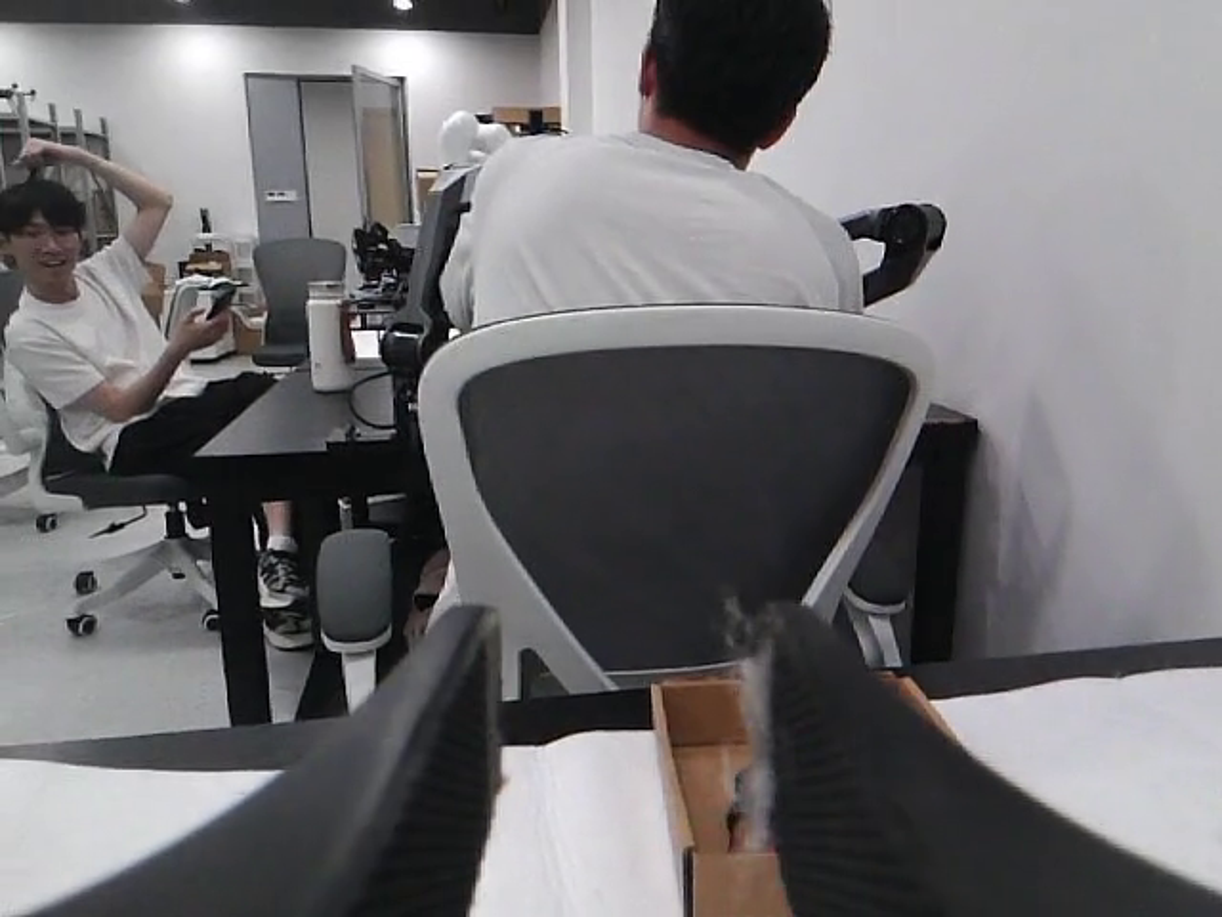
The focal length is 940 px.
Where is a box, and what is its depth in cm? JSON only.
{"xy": [701, 713], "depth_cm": 56.1}
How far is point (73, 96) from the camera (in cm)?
549.2
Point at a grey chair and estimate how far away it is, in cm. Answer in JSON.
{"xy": [678, 497], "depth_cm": 78.7}
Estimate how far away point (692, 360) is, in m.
0.741
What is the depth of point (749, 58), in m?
0.964
